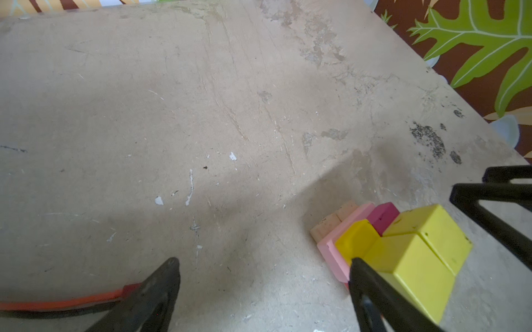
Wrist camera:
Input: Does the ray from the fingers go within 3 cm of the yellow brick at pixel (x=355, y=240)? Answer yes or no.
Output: No.
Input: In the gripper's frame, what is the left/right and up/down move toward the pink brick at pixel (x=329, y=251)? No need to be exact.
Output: 5 cm right; 3 cm down.
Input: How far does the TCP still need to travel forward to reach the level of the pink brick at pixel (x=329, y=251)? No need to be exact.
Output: Roughly 4 cm.
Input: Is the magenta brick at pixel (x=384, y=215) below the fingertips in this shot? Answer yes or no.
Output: No.
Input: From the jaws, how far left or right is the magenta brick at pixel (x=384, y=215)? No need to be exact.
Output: 9 cm right.
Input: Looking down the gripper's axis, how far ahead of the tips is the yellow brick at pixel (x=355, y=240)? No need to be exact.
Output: Roughly 3 cm.
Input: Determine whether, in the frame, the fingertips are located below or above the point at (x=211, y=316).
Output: Above.
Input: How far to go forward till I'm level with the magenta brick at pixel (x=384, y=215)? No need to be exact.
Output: Roughly 5 cm.
